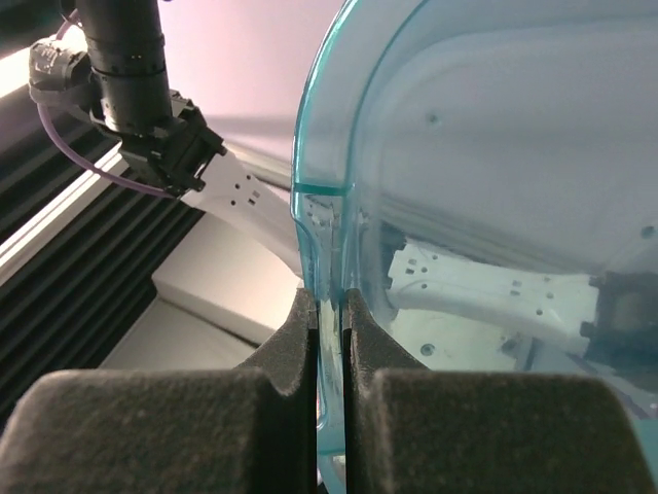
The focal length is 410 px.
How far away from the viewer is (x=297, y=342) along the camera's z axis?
93 millimetres

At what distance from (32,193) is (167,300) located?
1240 millimetres

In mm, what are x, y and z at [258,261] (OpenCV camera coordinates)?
(-499, 61, 2614)

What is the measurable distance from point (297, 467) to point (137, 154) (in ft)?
1.236

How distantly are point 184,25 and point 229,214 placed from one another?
452 mm

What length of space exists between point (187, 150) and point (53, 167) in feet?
5.386

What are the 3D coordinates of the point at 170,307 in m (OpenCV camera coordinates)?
(-1.102, 0.363, 2.676)

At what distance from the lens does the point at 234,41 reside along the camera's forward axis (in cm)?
65.9

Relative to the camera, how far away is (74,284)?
2.122 metres

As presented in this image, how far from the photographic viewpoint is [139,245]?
249.5 cm

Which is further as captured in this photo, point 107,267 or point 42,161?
point 107,267

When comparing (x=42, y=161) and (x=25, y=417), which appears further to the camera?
(x=42, y=161)

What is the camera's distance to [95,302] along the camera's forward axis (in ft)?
7.594

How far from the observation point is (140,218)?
2352 mm

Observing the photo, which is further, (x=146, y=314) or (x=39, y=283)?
(x=146, y=314)

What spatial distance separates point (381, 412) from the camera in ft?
0.116

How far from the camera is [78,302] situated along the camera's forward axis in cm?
219.4

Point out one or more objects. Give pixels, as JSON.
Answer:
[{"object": "translucent teal tub", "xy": [494, 154]}]
